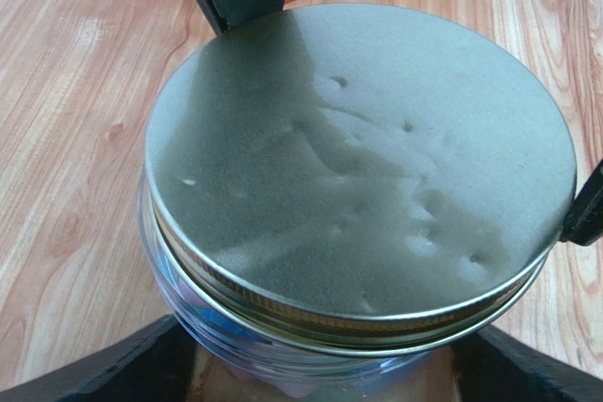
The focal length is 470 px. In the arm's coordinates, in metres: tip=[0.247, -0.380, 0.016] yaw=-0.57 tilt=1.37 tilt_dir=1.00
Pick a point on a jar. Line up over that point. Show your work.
Jar: at (324, 374)
Spot straight below the gripper: (323, 324)
Error right in the image ≈ 0.002 m
Error up in the image ≈ -0.027 m
Image right, in the arm's axes = (cos(yaw), sin(yaw)) = (cos(-0.57), sin(-0.57)) = (0.842, -0.540)
Image up, in the arm's axes = (-sin(yaw), cos(yaw)) = (0.540, 0.842)
Move = error right * image right + error up * image up = 0.002 * (0.842, -0.540) + (-0.027) * (0.540, 0.842) = (-0.013, -0.024) m
Goal = tip + move = (0.247, -0.380) + (-0.013, -0.024) = (0.234, -0.404) m
Distance to move = sqrt((-0.013)^2 + (-0.024)^2) = 0.027 m
Lined up to begin with (within 0.02 m)? 0.027 >= 0.02, so no
